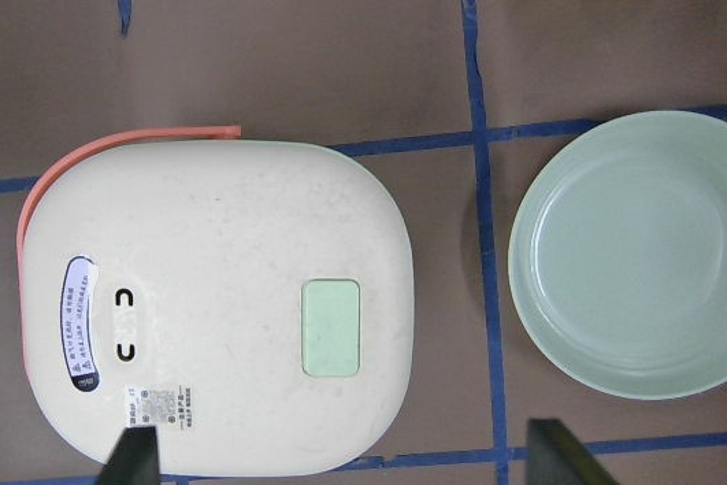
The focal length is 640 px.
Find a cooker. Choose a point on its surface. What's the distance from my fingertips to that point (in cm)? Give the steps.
Where the fingertips would meet: pixel (338, 437), depth ≈ 16.0 cm
Cooker: pixel (222, 304), depth ≈ 28.7 cm
Forward = object depth − fingertip depth = 28.7 − 16.0 = 12.7 cm
Right of the fingertips ≈ -4.3 cm
Down from the fingertips ≈ -1.4 cm
Total distance = √(forward² + right² + down²) = √(12.7² + (-4.3)² + (-1.4)²) = 13.5 cm
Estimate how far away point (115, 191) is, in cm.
28.8
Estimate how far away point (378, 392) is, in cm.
29.2
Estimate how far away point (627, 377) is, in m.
0.449
